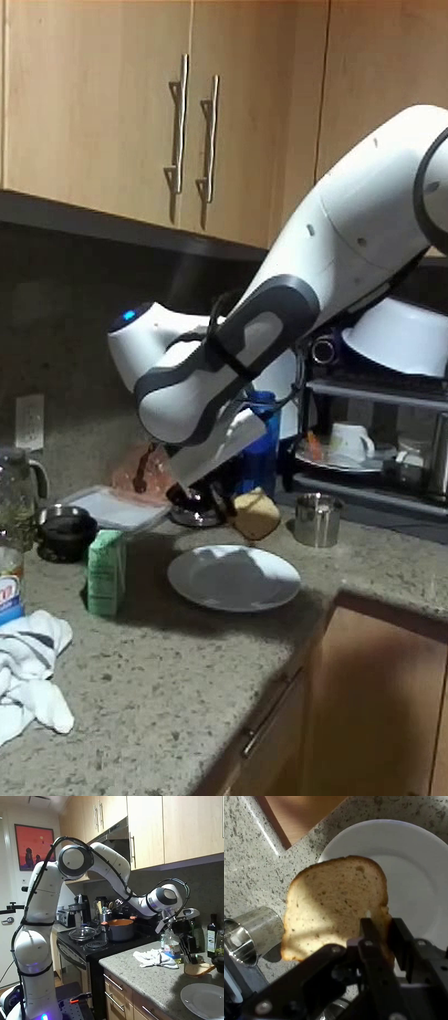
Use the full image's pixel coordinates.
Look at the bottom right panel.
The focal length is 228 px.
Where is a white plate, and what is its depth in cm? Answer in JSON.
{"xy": [430, 886], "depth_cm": 27.4}
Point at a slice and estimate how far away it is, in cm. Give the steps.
Position in the image: (331, 904)
Edges: (286, 906), (388, 911)
Apparent span = sqrt((388 - 286)**2 + (911 - 906)**2) = 102 px
Real span ~ 8.1 cm
Distance from the camera = focal length * real span / apparent span = 228 * 8.1 / 102 = 18.1 cm
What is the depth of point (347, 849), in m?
0.302
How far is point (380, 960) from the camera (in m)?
0.104
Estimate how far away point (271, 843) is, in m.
0.389
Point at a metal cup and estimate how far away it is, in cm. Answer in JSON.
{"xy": [254, 933], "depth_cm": 39.5}
